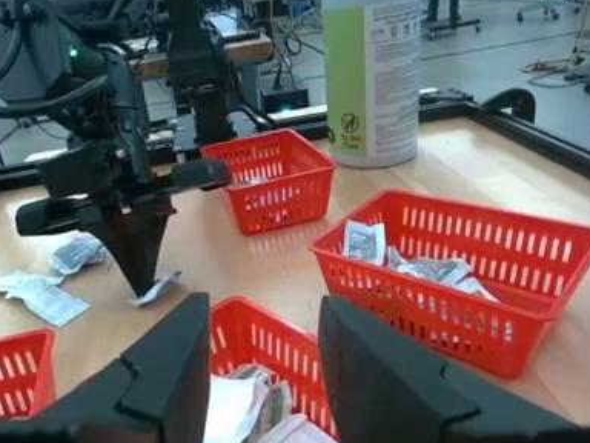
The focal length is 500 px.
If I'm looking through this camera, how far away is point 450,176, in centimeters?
~58.1 cm
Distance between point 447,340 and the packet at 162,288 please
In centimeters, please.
~22.6 cm
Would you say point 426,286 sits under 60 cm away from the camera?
yes
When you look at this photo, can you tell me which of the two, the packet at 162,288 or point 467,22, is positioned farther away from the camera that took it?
point 467,22
